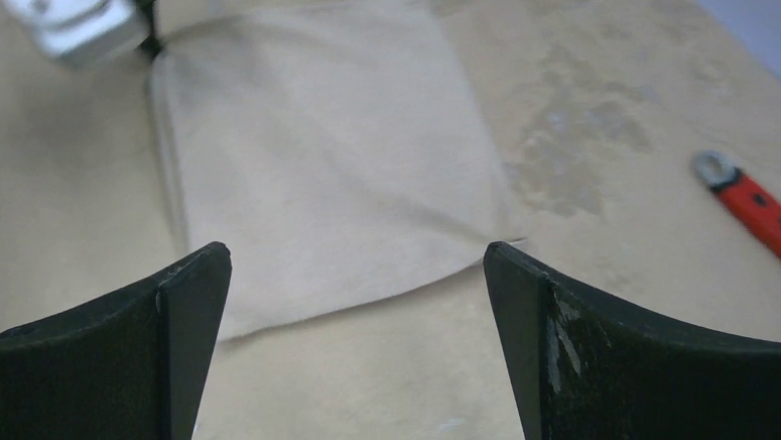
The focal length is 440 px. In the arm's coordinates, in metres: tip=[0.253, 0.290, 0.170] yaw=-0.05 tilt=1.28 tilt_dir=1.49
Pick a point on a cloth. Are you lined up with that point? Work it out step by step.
Cloth: at (331, 157)
Spot straight below the gripper: (334, 316)
Gap right in the image ≈ -0.005 m
Gap up in the image ≈ 0.122 m
Image right, in the arm's axes = (cos(yaw), sin(yaw)) = (cos(-0.05), sin(-0.05)) = (0.999, -0.050)
Image up, in the arm's axes = (-sin(yaw), cos(yaw)) = (0.050, 0.999)
Move = gap right × image right + gap up × image up = -0.005 × (0.999, -0.050) + 0.122 × (0.050, 0.999) = (0.001, 0.122) m
New position = tip + move = (0.253, 0.290) + (0.001, 0.122) = (0.254, 0.412) m
Distance to move = √(0.001² + 0.122²) = 0.122 m
Lined up (within 0.02 m)? 0.122 ≥ 0.02, so no
